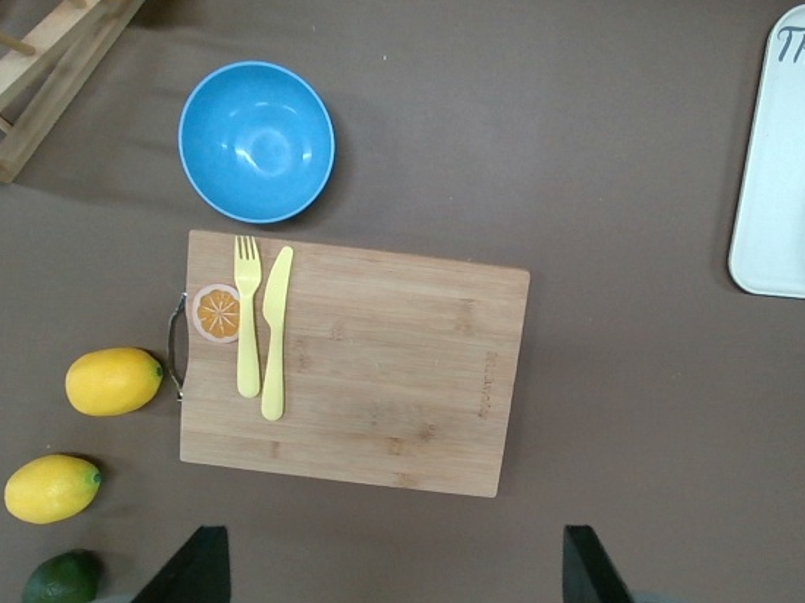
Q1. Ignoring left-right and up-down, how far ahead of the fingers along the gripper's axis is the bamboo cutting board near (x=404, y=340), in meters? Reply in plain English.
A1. The bamboo cutting board near (x=404, y=340) lies ahead of the gripper tips, along the gripper axis, by 0.402 meters.

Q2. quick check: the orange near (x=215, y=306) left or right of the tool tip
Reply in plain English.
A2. Relative to the gripper, the orange near (x=215, y=306) is on the left.

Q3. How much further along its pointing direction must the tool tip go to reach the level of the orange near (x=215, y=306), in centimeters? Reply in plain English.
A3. For the fingertips to be even with the orange near (x=215, y=306), the arm must advance 39.3 centimeters.

